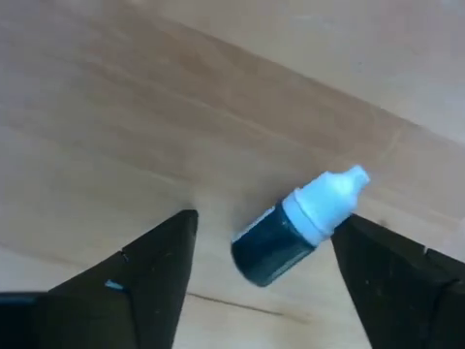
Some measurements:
Quick check: is the white cap located at (320, 205) less than 30 millimetres wide?
=> yep
The stray bottle narrower than 40 millimetres?
=> yep
With the gripper camera fixed, should the white cap located at (320, 205) be shifted right or left to centre it horizontally?
=> left
